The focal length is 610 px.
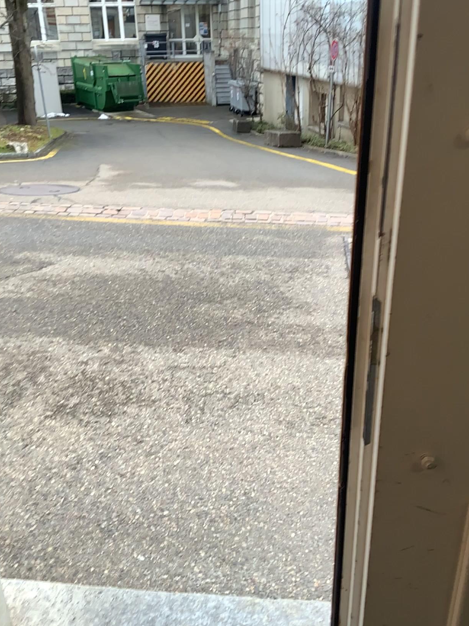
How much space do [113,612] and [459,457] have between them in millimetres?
1315

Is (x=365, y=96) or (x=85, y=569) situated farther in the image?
(x=85, y=569)

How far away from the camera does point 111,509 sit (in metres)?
2.29

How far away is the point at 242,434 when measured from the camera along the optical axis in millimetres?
2731

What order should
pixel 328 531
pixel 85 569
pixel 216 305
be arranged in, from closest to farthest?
1. pixel 85 569
2. pixel 328 531
3. pixel 216 305

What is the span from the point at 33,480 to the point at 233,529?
85cm

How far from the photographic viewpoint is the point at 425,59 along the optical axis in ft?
1.95

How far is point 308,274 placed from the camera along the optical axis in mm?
4691

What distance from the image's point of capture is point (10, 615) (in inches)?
67.6

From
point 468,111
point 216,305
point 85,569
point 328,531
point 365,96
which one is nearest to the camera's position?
point 468,111

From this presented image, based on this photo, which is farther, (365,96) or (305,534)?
(305,534)

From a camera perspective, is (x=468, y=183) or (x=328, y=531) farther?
(x=328, y=531)

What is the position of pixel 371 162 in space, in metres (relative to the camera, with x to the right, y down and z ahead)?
(0.16, -0.17, 0.70)

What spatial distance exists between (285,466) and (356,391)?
5.87 feet

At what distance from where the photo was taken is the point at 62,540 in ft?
6.98

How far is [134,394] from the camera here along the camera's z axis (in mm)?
3042

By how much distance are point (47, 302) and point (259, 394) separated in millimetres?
1802

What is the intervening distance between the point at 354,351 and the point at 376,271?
0.14m

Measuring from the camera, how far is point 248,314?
13.1ft

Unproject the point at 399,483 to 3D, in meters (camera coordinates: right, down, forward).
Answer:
(0.22, 0.23, 0.81)

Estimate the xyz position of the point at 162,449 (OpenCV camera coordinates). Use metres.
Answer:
(-0.31, 0.59, 2.63)

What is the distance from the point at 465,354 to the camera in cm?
72

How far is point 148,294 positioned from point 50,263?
1.05 metres
